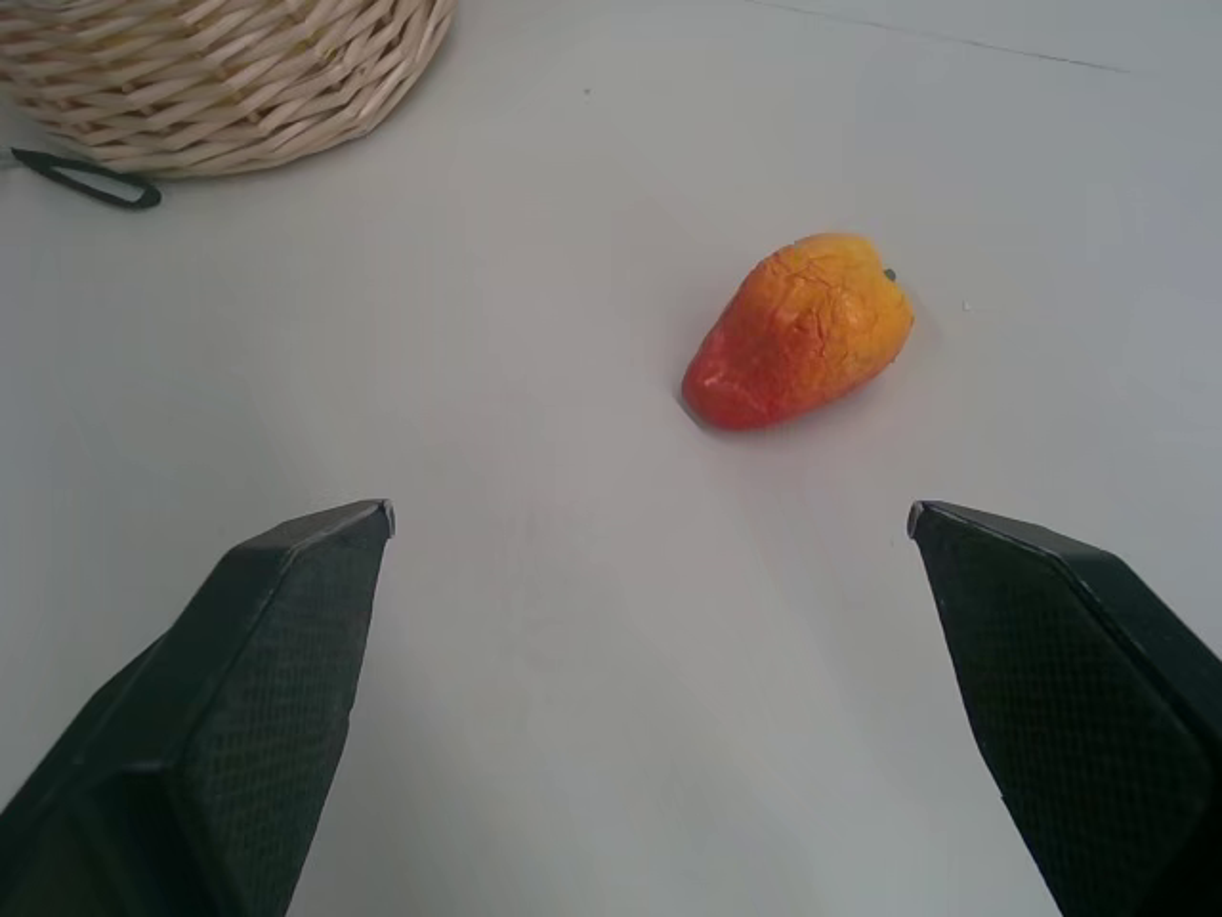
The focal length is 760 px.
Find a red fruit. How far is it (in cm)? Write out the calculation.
Position in the image: (799, 329)
Edge pixels: (689, 407), (889, 271)
Size in pixels = sqrt((889 - 689)**2 + (407 - 271)**2) = 242 px
True size ~ 7.1 cm
Distance from the camera = focal length * true size / size in pixels = 760 * 7.1 / 242 = 22.3 cm
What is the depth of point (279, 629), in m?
0.07
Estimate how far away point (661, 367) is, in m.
0.26
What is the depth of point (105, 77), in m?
0.26
